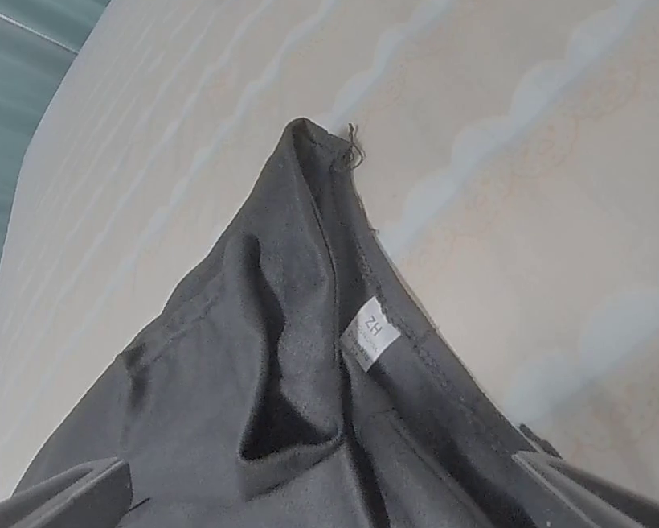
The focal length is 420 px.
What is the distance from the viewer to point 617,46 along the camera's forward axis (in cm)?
11.4

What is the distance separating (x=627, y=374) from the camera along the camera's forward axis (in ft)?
0.312

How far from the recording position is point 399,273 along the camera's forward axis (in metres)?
0.151

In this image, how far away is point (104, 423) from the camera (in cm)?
24.8

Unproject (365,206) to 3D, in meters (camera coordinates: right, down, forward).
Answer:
(0.015, -0.023, 0.169)

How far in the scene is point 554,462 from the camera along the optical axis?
80 mm

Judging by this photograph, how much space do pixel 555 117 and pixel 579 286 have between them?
0.056 metres

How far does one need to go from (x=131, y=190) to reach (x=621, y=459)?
37.9cm

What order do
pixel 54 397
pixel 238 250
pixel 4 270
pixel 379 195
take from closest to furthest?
1. pixel 379 195
2. pixel 238 250
3. pixel 54 397
4. pixel 4 270

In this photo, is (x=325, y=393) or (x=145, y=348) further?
(x=145, y=348)

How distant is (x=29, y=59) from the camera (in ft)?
4.186

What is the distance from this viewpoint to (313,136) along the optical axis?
175 mm

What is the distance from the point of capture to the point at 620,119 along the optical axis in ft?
0.361

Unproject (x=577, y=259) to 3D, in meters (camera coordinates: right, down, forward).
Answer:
(0.072, -0.001, 0.111)

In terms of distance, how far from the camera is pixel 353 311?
0.513 ft

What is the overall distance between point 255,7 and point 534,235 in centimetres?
27.9

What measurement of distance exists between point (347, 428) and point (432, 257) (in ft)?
0.214

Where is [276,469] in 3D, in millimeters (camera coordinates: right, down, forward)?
(-19, 76, 145)

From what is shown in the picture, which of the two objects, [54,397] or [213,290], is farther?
[54,397]

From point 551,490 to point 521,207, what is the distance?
3.32 inches

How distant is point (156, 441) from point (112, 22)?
0.969 meters

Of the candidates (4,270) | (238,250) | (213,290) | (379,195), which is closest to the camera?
(379,195)
